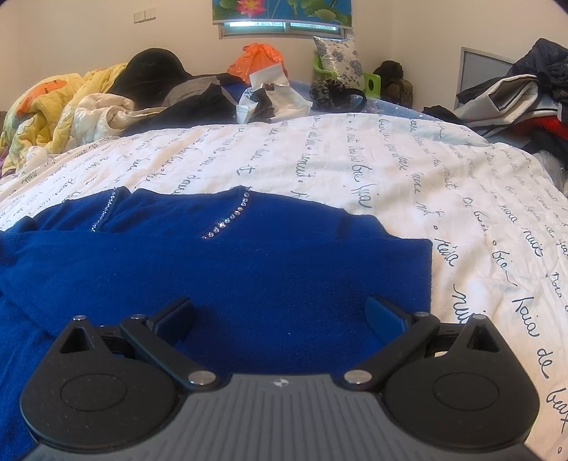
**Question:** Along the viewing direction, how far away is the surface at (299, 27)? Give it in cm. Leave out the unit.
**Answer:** 169.6

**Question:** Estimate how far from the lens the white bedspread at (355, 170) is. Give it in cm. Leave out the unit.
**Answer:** 29.7

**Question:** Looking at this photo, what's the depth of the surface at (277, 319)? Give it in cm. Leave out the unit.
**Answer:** 13.9

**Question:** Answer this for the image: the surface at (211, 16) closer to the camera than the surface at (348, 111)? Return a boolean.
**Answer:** False

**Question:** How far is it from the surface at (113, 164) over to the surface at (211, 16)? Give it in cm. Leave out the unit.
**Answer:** 188.0

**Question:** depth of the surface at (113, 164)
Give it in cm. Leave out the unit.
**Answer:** 37.4

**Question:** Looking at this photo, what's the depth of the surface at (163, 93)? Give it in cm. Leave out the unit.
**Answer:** 72.8

